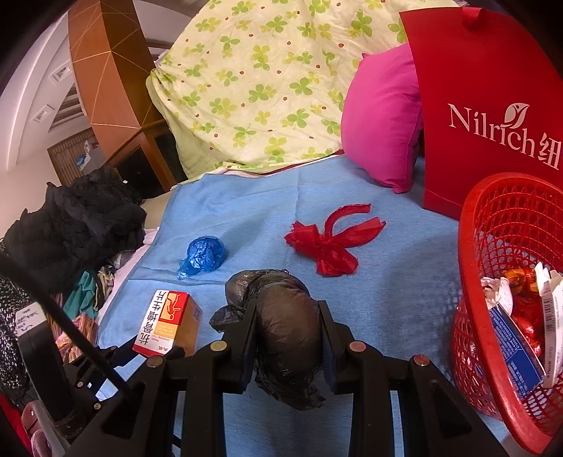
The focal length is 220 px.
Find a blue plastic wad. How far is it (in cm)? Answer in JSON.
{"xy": [203, 256], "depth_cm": 35.9}
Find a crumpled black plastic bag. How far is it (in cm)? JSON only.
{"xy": [285, 327], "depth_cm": 9.9}
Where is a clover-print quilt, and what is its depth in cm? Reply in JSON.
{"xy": [253, 77], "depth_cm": 76.4}
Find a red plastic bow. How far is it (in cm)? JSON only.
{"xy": [327, 243], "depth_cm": 29.3}
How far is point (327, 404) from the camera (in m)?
0.163
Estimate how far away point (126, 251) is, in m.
0.675
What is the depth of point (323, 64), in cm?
65.2
